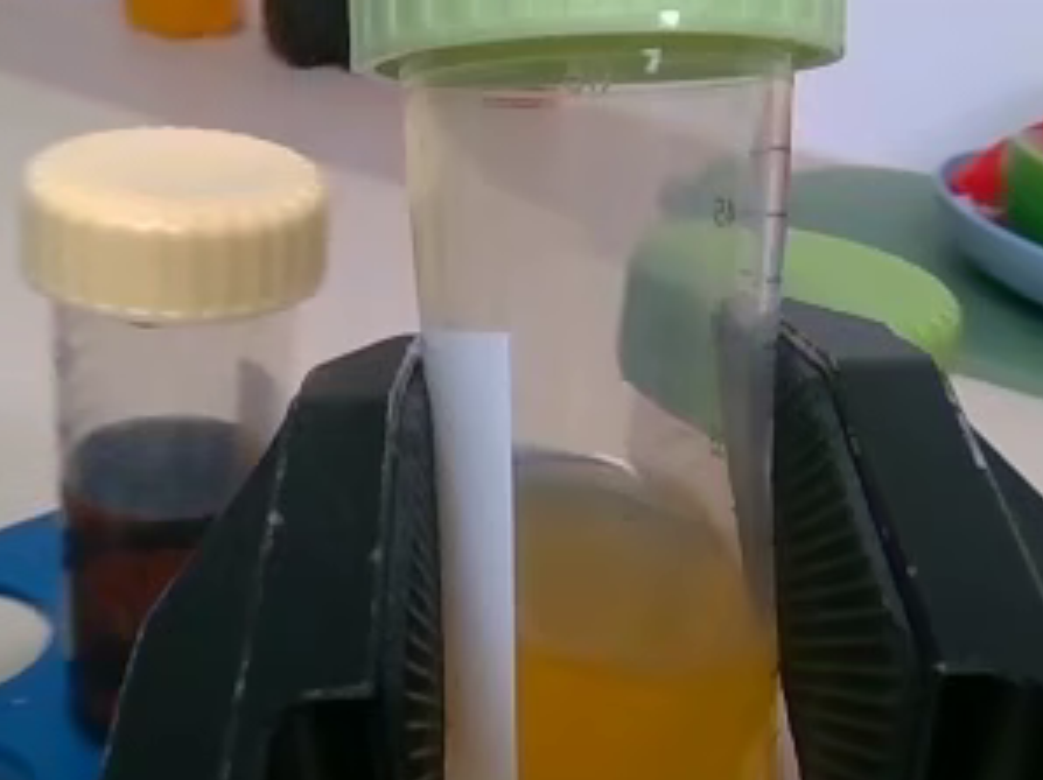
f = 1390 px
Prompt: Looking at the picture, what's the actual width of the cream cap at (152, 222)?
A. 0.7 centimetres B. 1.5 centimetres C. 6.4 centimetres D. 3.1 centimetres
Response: D

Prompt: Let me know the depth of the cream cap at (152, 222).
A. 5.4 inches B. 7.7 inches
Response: A

